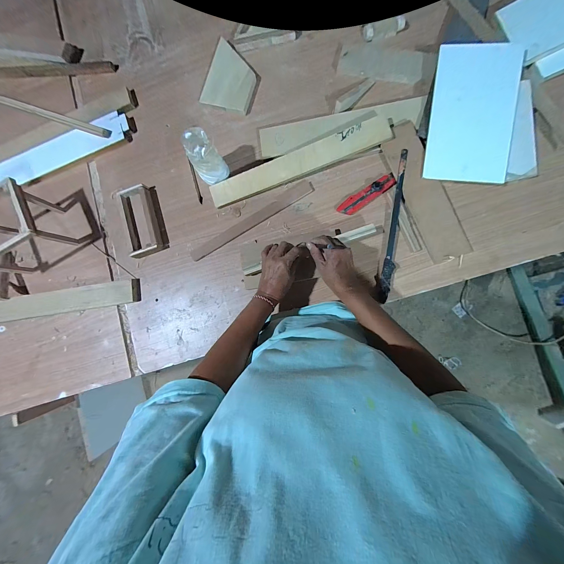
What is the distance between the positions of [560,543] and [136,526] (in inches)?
10.42

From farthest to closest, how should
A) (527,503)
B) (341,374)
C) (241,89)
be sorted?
1. (241,89)
2. (341,374)
3. (527,503)

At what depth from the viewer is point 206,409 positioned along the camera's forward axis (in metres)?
0.271

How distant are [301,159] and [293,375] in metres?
0.439

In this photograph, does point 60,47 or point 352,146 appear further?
point 60,47

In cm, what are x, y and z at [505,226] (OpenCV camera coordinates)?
(44.6, -11.1, 47.4)

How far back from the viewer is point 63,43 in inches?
24.89

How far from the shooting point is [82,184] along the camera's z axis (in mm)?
592

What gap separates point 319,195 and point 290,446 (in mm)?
469

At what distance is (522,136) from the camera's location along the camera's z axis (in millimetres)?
449

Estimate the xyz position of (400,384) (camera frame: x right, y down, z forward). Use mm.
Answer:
(117, 101, 235)

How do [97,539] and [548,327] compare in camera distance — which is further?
[548,327]

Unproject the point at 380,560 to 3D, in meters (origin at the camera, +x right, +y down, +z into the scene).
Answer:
(0.057, 0.161, 0.137)

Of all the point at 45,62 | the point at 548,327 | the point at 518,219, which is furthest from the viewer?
the point at 548,327

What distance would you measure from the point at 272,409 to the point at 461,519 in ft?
0.475

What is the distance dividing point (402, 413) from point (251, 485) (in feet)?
0.450

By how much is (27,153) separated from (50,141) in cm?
6.5

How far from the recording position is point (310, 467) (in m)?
0.181

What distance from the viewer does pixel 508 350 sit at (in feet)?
3.659

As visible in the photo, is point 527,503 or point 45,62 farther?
point 45,62

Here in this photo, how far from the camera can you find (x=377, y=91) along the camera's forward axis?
520 mm

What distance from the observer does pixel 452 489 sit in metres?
0.168

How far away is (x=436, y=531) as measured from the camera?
0.484 feet
